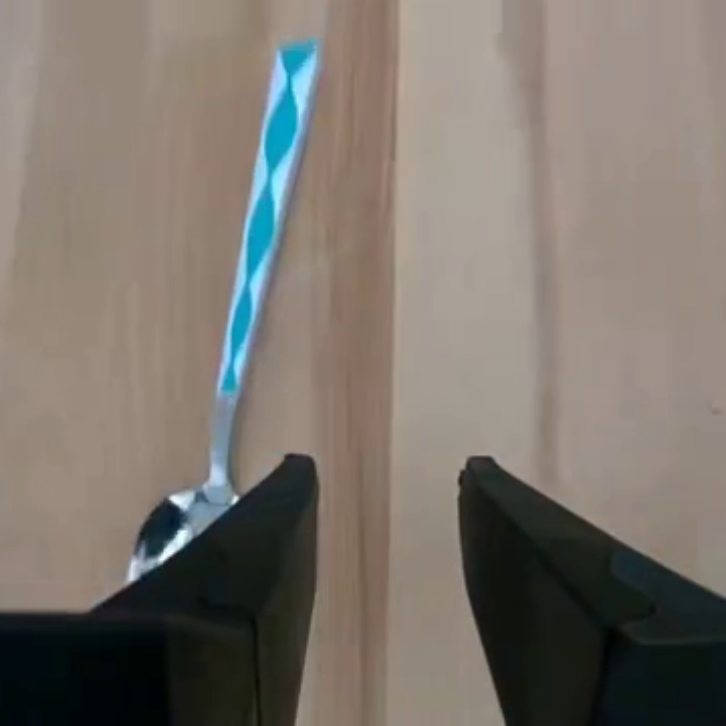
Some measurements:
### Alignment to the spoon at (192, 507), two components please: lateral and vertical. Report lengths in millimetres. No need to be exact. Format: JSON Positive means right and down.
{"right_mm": -52, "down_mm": 55}

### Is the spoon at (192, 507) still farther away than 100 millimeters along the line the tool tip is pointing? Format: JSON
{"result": false}

